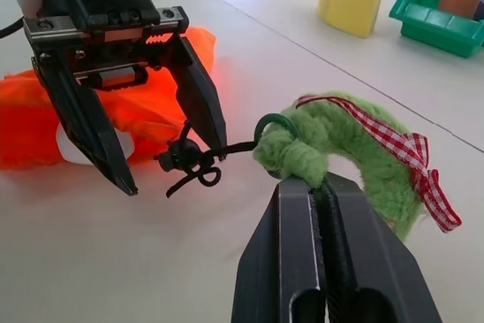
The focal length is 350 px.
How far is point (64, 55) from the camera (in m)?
0.157
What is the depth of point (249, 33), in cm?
43.5
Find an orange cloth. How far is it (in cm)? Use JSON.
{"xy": [31, 122], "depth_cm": 20.0}
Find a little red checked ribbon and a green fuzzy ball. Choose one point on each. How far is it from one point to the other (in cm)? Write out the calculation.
Little red checked ribbon: at (416, 162), depth ~ 10.9 cm
Green fuzzy ball: at (381, 170), depth ~ 11.5 cm
Difference in the image plane ~ 0.9 cm
Depth difference = 11.5 - 10.9 = 0.6 cm
Straight-line distance = sqrt(difference in the image plane**2 + depth difference**2) = sqrt(0.9**2 + 0.6**2) = 1.1 cm
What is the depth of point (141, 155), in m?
0.218
